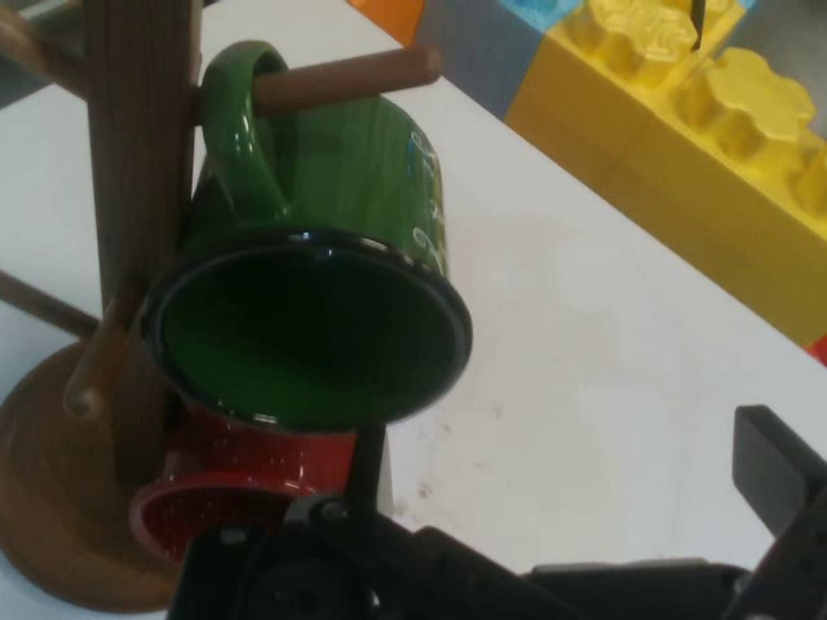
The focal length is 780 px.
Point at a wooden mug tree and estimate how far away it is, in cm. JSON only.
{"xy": [96, 377], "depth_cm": 19.7}
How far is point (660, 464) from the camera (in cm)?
48.3
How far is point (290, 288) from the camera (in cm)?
26.8
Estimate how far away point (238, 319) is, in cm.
25.5
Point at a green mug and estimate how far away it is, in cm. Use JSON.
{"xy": [308, 313], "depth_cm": 26.7}
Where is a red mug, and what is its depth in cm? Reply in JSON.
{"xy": [230, 472], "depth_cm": 28.5}
